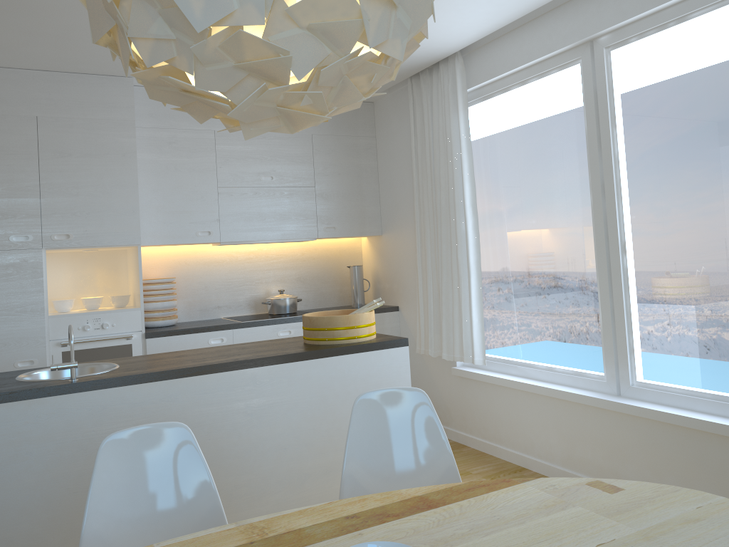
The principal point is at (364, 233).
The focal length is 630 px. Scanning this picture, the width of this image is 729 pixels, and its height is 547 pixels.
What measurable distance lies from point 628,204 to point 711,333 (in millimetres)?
758

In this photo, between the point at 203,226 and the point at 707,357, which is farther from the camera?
the point at 203,226

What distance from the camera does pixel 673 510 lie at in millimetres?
1467

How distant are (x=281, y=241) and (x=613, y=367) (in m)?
2.65

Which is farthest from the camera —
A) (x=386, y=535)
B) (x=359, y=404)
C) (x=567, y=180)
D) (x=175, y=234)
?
(x=175, y=234)

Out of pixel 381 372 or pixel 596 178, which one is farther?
pixel 596 178

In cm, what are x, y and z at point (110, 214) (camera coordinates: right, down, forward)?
(-170, -13, 421)

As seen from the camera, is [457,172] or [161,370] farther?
[457,172]

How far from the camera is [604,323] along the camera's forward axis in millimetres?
3412

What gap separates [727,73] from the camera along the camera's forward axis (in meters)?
2.80

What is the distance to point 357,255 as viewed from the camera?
5719 millimetres

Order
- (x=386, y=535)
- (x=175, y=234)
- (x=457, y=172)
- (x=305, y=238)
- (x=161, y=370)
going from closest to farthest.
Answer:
(x=386, y=535), (x=161, y=370), (x=457, y=172), (x=175, y=234), (x=305, y=238)

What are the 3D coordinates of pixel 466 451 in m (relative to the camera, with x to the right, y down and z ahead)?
(0.70, 1.49, 4.31)

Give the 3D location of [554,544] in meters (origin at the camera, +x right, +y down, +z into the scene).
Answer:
(0.40, 0.66, 1.33)

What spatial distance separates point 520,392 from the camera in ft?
12.9

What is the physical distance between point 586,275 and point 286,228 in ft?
7.82

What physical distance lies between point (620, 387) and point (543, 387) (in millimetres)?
475

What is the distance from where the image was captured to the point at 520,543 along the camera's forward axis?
1351 mm

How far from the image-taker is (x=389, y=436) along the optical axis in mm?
2164

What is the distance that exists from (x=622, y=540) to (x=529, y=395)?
102 inches

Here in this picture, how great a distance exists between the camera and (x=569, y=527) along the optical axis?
141 centimetres

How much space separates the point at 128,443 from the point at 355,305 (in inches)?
142

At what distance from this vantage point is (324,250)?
5.57m
